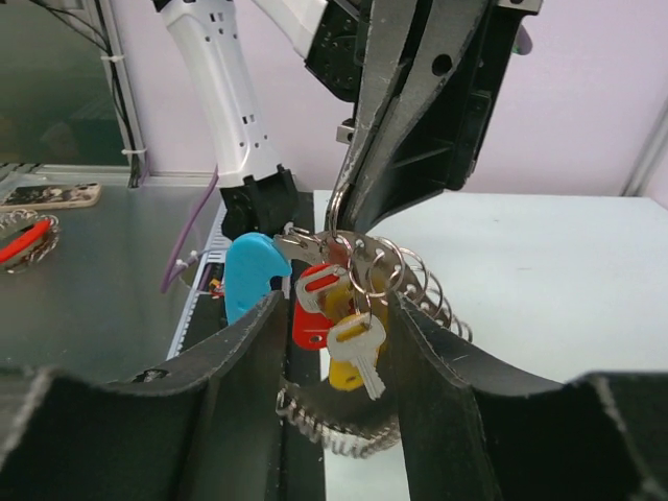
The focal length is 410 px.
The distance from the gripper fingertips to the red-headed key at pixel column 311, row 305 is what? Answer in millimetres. 12
